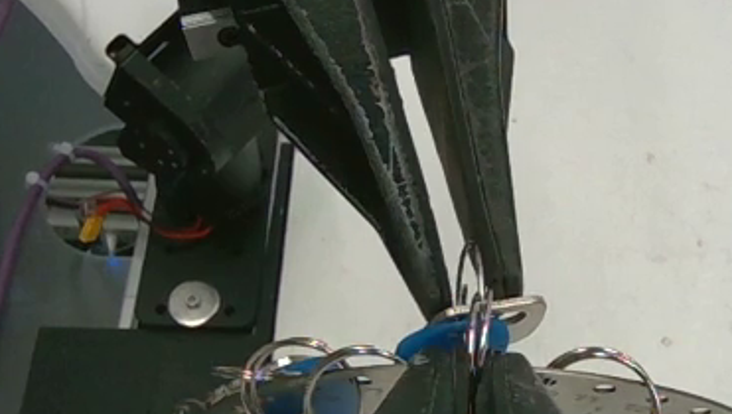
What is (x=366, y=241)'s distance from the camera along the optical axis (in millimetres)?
551

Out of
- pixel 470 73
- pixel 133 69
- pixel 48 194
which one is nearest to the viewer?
pixel 470 73

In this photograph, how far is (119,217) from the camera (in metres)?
0.549

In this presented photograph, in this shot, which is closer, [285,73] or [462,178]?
[462,178]

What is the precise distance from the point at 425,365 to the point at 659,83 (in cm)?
53.6

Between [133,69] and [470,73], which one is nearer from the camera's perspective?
[470,73]

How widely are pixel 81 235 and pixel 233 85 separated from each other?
155mm

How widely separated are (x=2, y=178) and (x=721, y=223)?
46.7 cm

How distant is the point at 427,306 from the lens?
5.96 inches

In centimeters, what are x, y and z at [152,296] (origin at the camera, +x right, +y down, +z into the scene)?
(-12.3, 5.4, 52.5)

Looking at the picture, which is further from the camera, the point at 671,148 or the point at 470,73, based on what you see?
the point at 671,148

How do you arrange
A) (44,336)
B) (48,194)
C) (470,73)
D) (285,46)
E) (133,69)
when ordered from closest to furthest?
(470,73) → (285,46) → (133,69) → (44,336) → (48,194)

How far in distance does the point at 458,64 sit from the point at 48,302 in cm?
44.3

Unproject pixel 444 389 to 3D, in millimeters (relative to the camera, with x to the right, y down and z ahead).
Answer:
(12, 27, 124)

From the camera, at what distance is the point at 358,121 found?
0.490ft

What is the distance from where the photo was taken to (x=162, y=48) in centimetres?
44.4

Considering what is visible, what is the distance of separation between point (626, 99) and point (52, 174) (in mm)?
387

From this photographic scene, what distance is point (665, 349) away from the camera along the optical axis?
505 millimetres

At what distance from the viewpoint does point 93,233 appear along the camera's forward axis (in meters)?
0.542

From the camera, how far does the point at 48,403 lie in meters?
0.497

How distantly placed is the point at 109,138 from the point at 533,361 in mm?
310

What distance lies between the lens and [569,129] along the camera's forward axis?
23.31 inches

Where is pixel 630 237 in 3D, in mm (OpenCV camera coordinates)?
(174, 20, 546)
